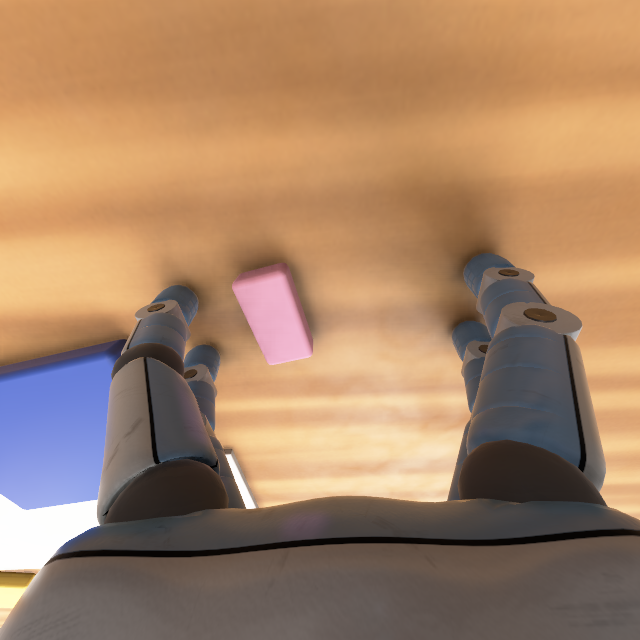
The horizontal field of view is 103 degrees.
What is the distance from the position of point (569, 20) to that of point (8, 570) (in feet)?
2.28

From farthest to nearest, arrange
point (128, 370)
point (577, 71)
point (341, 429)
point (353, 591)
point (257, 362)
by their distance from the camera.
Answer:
point (341, 429), point (257, 362), point (577, 71), point (128, 370), point (353, 591)

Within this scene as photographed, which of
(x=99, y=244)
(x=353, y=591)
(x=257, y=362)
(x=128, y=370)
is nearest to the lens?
(x=353, y=591)

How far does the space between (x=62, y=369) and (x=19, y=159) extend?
98mm

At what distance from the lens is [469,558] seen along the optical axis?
1.03 inches

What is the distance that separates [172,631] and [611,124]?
17.8cm

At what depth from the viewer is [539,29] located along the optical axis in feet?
0.28

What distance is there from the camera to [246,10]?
0.08 m

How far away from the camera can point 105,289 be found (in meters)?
0.13

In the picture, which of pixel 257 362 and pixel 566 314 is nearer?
pixel 566 314

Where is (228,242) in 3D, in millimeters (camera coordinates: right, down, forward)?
(-43, -36, 119)

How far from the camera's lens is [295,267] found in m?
0.12

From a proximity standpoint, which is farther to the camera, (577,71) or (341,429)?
(341,429)

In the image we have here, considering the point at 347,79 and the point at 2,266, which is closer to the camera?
the point at 347,79

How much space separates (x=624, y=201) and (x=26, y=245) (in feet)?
0.89

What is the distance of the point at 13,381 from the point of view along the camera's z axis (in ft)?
0.45

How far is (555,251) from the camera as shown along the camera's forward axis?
12.1 cm

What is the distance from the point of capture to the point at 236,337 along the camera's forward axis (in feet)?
0.48

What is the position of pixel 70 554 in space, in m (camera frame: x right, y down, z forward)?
(-0.029, 0.028, 0.030)

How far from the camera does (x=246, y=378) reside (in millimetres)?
162

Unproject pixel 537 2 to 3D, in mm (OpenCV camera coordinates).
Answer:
(69, -101, 81)

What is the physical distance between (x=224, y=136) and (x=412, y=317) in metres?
0.12

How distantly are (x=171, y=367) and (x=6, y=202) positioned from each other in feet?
0.38
